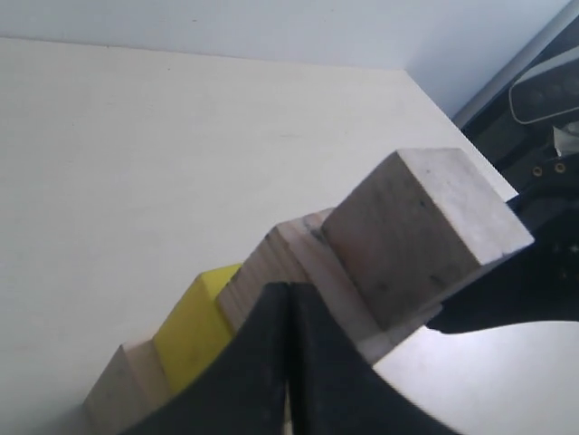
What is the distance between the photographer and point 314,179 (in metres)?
0.51

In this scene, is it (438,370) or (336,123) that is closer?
(438,370)

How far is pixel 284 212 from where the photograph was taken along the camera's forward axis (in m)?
0.44

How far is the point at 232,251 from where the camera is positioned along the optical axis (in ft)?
1.23

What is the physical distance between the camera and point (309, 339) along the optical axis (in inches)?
3.41

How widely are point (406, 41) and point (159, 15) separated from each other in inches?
19.53

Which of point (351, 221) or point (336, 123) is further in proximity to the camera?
point (336, 123)

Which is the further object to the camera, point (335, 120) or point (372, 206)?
point (335, 120)

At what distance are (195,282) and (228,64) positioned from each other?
1.427 ft

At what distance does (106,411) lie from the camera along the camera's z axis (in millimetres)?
229

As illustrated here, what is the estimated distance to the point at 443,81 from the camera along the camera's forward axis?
1057mm

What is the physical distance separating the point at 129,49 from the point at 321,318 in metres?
0.45

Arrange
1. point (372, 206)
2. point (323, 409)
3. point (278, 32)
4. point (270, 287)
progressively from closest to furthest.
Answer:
point (323, 409), point (270, 287), point (372, 206), point (278, 32)

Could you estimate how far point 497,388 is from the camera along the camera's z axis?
44.9 cm

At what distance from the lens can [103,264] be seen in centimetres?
30.8

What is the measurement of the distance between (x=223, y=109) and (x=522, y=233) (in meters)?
0.40

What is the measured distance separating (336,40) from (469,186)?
59.6cm

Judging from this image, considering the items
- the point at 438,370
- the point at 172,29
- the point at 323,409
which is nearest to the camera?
the point at 323,409

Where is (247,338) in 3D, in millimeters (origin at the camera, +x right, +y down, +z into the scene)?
(-8, 27, 86)

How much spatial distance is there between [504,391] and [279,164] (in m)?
0.33

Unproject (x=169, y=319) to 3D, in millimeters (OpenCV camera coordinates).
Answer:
(-50, 52, 191)

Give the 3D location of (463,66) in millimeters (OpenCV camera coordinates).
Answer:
(414, -307, 1056)

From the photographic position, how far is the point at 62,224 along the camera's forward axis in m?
0.31
